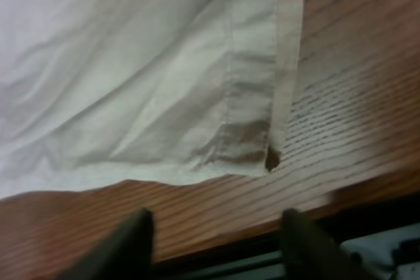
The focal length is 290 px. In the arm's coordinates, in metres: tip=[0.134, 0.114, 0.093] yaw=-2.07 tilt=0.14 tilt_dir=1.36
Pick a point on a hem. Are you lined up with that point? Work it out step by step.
Hem: pixel (245, 117)
Where the gripper would land: (237, 107)
Error right in the picture ≈ 0.006 m
Error up in the picture ≈ -0.004 m
Picture right, in the arm's axes = (cos(yaw), sin(yaw)) = (cos(-2.07), sin(-2.07)) = (-0.479, -0.878)
Picture up, in the arm's axes = (-sin(yaw), cos(yaw)) = (0.878, -0.479)
Move = error right · picture right + error up · picture up = 0.006 · (-0.479, -0.878) + (-0.004) · (0.878, -0.479) = (-0.006, -0.003) m
New position = tip + move = (0.134, 0.114) + (-0.006, -0.003) = (0.128, 0.111) m
Distance to move = √((-0.006)² + (-0.003)²) = 0.007 m
Lined up (within 0.02 m)? 0.007 < 0.02, so yes
